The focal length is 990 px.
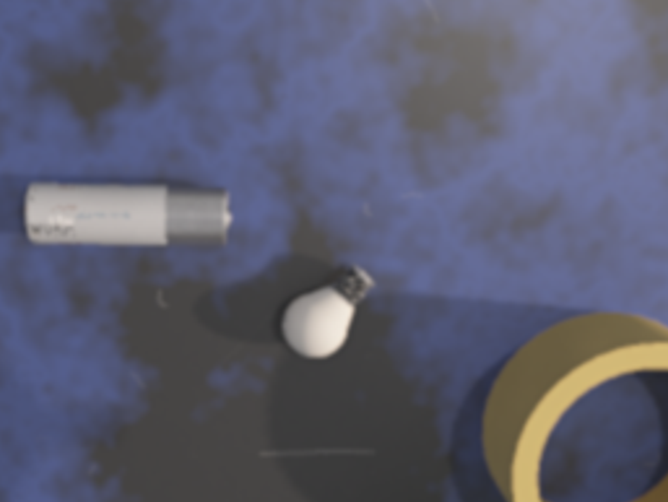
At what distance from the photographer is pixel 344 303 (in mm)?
364

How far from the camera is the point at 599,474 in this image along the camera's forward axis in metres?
0.402

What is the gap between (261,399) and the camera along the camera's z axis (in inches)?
15.17

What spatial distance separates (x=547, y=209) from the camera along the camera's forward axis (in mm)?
382

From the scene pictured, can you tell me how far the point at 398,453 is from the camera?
394 millimetres

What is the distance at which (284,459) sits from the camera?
390 millimetres

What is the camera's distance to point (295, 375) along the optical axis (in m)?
0.385

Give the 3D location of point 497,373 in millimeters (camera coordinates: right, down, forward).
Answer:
(64, 49, 392)

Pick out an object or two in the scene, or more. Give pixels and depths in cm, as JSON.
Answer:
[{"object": "battery", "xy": [128, 214], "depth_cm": 34.9}, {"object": "bulb", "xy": [326, 316], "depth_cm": 36.0}]

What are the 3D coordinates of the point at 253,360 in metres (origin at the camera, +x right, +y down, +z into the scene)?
(-0.031, 0.043, 0.383)

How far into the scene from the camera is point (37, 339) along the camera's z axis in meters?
0.374
